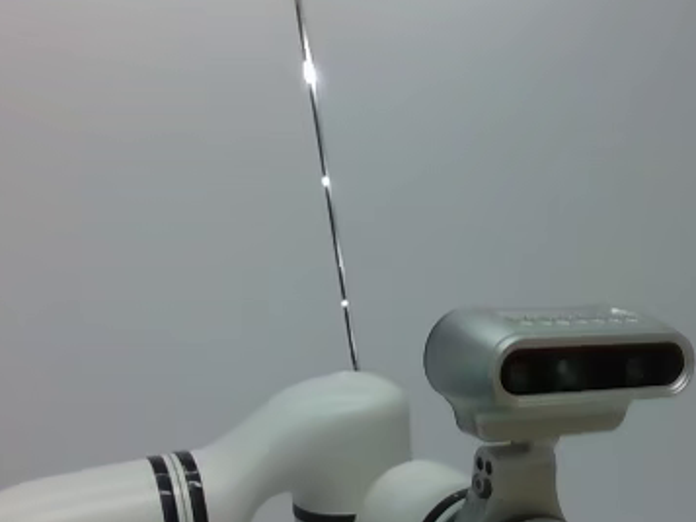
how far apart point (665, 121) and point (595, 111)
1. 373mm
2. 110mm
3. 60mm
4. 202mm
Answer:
3.
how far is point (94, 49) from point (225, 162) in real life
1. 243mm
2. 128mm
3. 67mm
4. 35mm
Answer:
2.
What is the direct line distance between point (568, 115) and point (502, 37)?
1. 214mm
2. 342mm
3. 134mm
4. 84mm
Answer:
4.
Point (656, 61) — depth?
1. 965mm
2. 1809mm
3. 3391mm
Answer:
1.
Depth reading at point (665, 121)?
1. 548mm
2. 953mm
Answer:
2.
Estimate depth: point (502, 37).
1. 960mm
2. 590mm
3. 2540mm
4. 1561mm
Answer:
1.
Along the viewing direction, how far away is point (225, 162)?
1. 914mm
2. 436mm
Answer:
1.
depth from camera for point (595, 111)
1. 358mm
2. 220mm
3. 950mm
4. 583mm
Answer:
3.
